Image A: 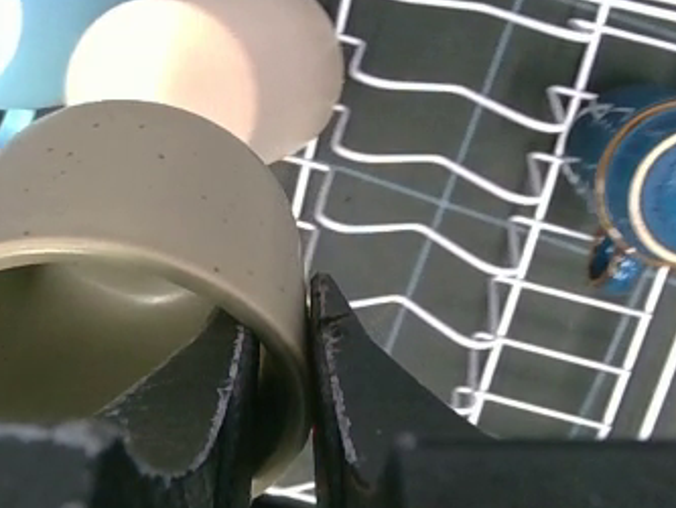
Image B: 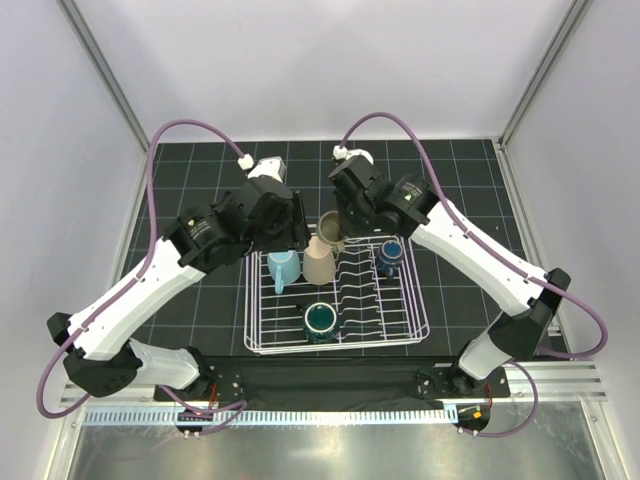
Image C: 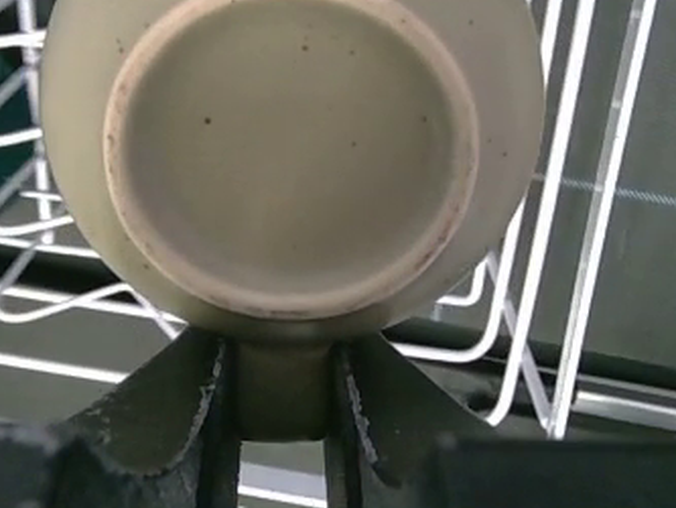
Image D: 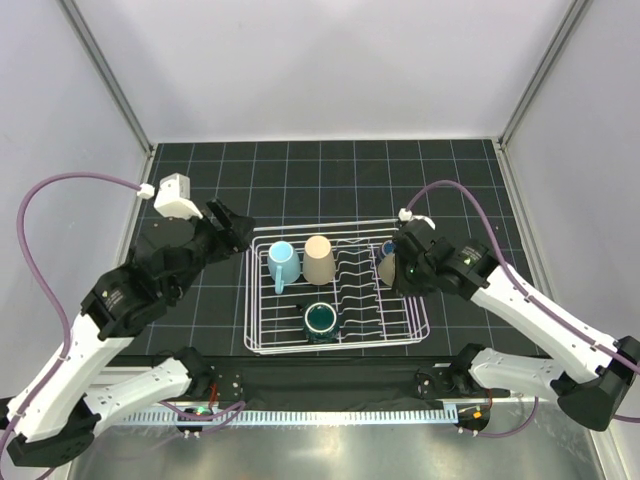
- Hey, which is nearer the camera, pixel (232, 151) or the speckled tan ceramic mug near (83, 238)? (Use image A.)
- The speckled tan ceramic mug near (83, 238)
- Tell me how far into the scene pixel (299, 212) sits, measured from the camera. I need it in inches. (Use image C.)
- 3.4 inches
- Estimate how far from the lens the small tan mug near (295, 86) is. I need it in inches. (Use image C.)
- 3.2 inches
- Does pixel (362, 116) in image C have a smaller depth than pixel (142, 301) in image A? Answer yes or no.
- Yes
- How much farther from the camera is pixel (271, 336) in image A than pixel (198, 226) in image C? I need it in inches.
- 1.1 inches
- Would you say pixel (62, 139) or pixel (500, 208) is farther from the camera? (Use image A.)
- Pixel (500, 208)
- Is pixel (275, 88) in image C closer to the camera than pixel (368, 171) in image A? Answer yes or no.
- Yes
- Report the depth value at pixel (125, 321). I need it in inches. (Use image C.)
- 13.9 inches
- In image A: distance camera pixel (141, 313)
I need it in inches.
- 6.7 inches
